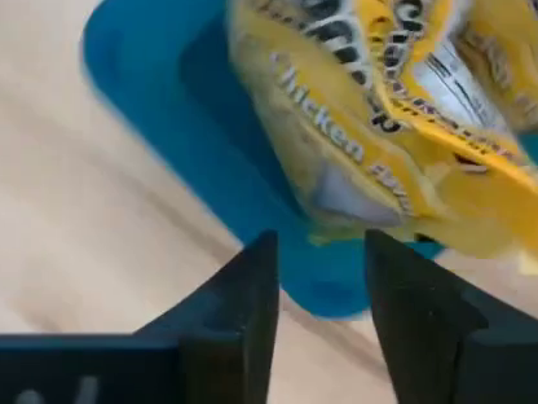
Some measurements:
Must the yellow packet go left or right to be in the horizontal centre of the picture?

left

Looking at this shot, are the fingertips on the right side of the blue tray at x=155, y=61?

yes

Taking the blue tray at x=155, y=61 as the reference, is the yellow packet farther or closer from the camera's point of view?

closer

